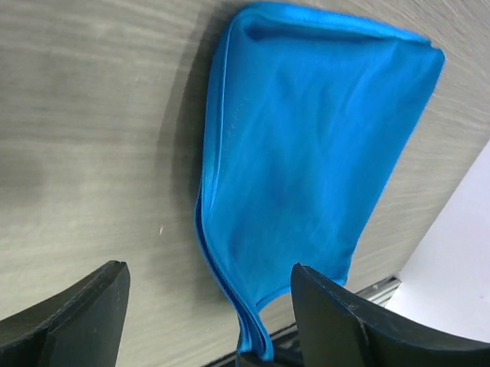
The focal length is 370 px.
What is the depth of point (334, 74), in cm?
23.2
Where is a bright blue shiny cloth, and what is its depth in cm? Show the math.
Position in the image: (319, 94)
Edge pixels: (224, 289), (349, 16)
Apparent span = sqrt((349 - 224)^2 + (289 - 16)^2) = 300 px
Actual span: about 17.9 cm
Depth = focal length * actual span / apparent span = 370 * 17.9 / 300 = 22.1 cm
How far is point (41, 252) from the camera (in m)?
0.173
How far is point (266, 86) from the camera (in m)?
0.198
